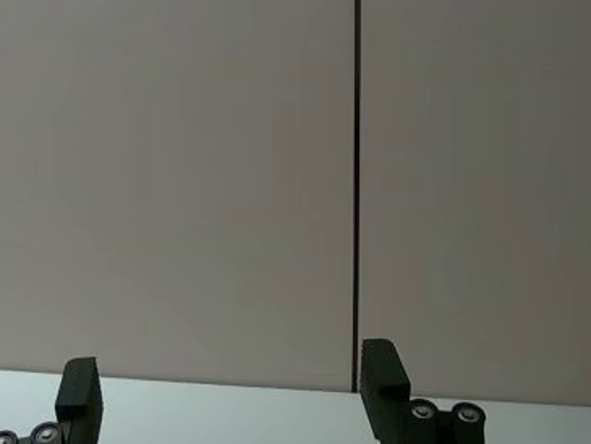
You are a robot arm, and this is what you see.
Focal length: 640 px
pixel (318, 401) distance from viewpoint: 53.6 centimeters
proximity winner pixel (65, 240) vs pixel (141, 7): pixel (141, 7)
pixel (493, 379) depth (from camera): 53.1 centimeters
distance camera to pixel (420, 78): 44.4 centimeters
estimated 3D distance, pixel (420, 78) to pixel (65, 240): 30.7 centimeters
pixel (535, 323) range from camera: 50.8 centimeters
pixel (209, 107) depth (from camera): 46.3 centimeters
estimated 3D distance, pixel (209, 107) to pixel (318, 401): 25.4 centimeters
